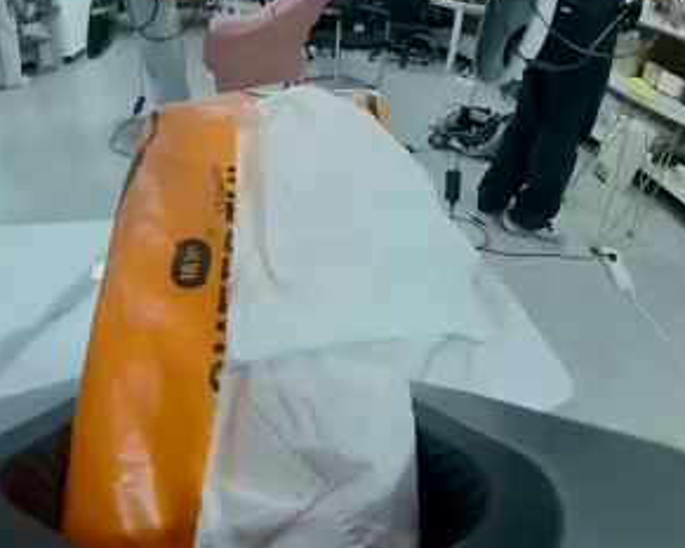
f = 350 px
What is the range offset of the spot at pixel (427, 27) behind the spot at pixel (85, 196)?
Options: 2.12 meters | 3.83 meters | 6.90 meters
2.12 meters
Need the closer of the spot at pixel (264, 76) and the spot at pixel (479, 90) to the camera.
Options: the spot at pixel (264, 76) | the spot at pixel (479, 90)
the spot at pixel (264, 76)
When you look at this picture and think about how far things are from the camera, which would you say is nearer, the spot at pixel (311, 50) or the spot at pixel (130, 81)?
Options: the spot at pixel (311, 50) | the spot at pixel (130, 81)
the spot at pixel (130, 81)
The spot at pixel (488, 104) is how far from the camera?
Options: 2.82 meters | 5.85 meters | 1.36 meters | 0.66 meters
2.82 meters
